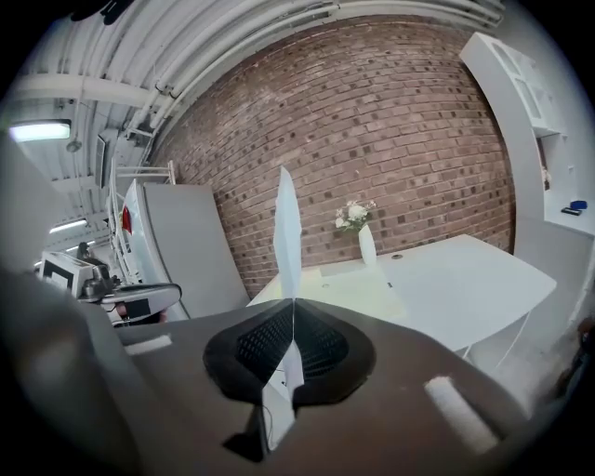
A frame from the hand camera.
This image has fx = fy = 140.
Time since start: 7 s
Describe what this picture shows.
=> A wide-angle view over a dark gripper shows a white table with a vase of flowers in front of a brick wall, with a tall grey cabinet-like object to the left.
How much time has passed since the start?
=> 7 seconds have passed since the start.
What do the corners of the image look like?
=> The corners are dark, as in a round fisheye view.
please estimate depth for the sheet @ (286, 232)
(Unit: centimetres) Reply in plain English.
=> The sheet @ (286, 232) sits about 12.2cm away.
